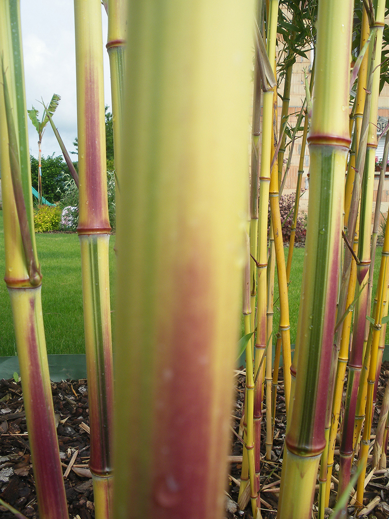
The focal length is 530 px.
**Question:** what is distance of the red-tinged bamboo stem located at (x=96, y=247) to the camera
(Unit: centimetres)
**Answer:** Roughly 47.2 cm from the viewpoint.

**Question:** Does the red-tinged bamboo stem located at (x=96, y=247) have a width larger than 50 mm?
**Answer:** nope

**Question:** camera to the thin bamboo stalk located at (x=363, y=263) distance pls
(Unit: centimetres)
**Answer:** About 68.1 cm.

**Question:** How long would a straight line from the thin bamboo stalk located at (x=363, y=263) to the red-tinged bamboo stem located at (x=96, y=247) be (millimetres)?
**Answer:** Just about 370 mm.

